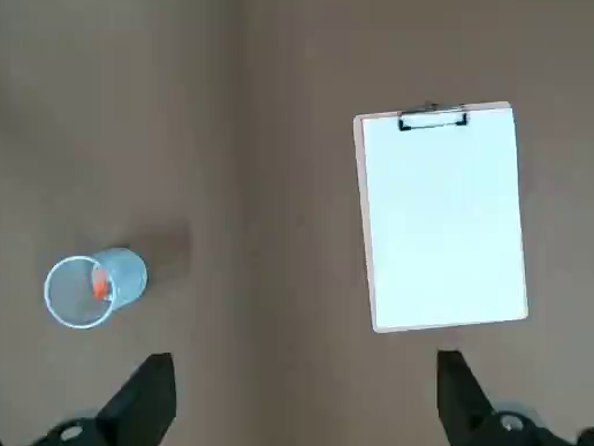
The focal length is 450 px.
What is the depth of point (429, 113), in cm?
62.3
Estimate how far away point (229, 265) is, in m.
0.636
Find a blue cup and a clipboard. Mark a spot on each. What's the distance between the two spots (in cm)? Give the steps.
Blue cup: at (94, 288), depth ≈ 59.4 cm
Clipboard: at (442, 217), depth ≈ 63.0 cm
Gap in the image plane ≈ 48.3 cm
Depth gap = 63.0 - 59.4 = 3.6 cm
Total distance = √(gap in the image plane² + depth gap²) = √(48.3² + 3.6²) = 48.4 cm
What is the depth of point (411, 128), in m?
0.626
